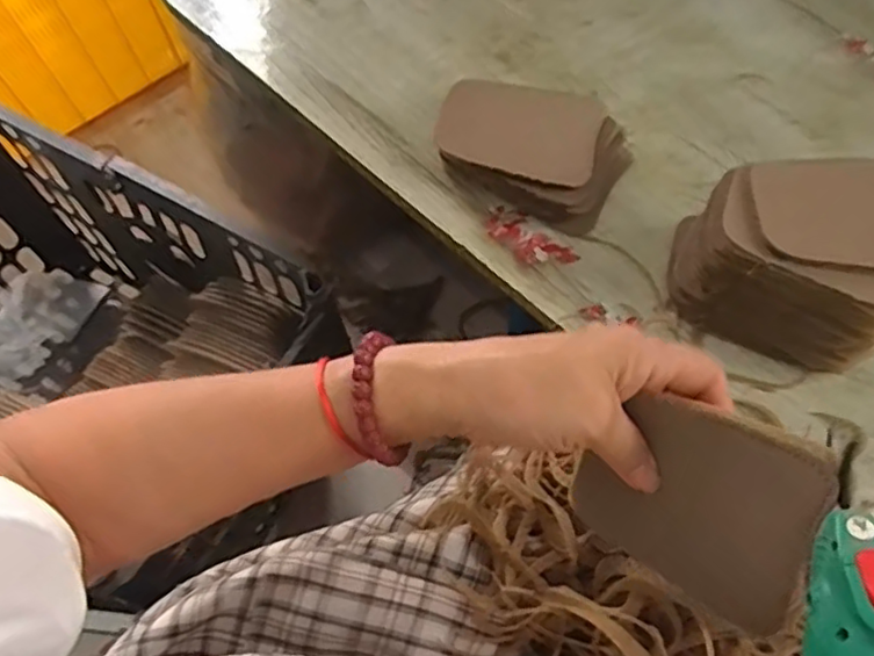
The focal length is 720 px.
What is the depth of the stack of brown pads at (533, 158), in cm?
52.8
